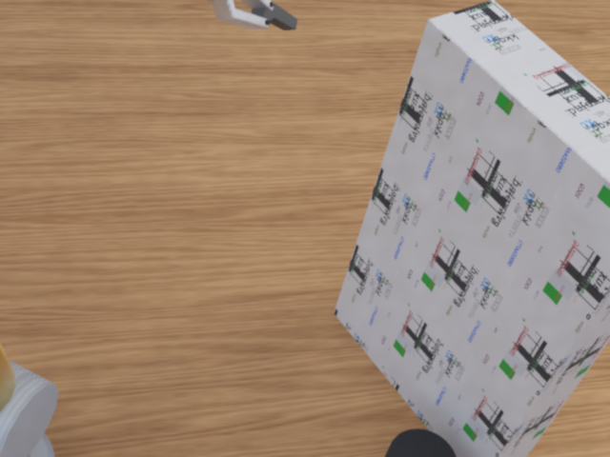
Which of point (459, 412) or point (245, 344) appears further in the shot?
point (245, 344)

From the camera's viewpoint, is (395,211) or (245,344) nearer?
(395,211)

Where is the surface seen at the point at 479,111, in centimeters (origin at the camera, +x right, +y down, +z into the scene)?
(10.4, -6.9, 55.9)

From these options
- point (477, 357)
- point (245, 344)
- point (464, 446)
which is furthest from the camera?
point (245, 344)

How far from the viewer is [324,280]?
81.1cm

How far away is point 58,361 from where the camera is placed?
71.4 cm

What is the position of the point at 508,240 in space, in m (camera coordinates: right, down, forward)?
(0.125, 0.007, 0.577)

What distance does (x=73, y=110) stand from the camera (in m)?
0.898

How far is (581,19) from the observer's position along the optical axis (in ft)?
3.794

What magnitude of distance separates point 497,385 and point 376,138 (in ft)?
1.215

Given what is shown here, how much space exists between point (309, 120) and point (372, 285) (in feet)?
0.900

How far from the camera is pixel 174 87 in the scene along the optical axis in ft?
3.102

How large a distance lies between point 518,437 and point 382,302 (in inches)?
5.55

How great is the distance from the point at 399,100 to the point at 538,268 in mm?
458

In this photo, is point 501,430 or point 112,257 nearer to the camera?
point 501,430

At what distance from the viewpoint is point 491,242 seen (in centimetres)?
59.1

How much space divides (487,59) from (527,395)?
22.1cm

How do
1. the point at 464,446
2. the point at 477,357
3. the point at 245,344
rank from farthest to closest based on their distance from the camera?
the point at 245,344, the point at 464,446, the point at 477,357

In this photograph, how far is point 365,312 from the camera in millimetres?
746

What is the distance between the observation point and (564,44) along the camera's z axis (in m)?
1.114

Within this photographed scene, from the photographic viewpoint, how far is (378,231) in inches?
27.19

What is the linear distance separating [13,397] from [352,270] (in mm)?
294

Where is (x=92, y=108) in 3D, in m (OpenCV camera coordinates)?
(-0.204, -0.116, 0.905)
